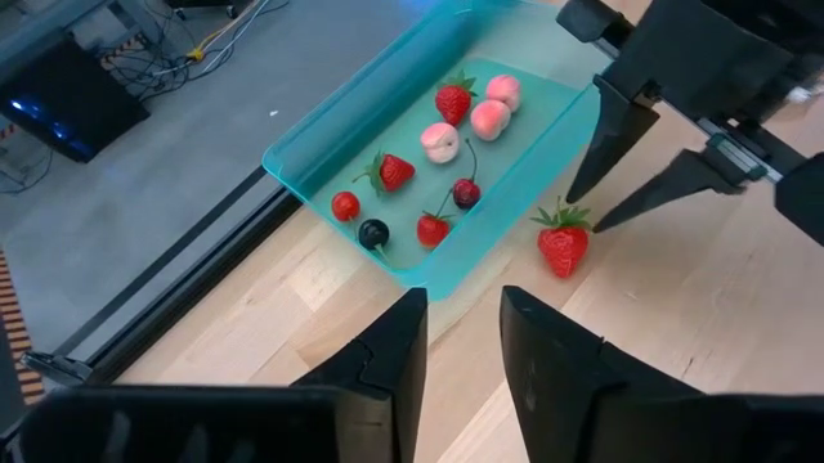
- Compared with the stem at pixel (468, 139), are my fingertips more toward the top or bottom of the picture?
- The fingertips are nearer the bottom of the picture than the stem at pixel (468, 139).
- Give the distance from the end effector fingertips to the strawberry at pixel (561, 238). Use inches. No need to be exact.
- The gap from the gripper tips to the strawberry at pixel (561, 238) is around 7 inches.
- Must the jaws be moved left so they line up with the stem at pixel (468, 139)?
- no
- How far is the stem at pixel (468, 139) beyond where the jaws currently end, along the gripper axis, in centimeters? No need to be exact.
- The forward offset of the stem at pixel (468, 139) from the gripper's fingertips along the approach axis is 29 centimeters.
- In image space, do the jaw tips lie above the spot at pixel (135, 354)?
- Yes.
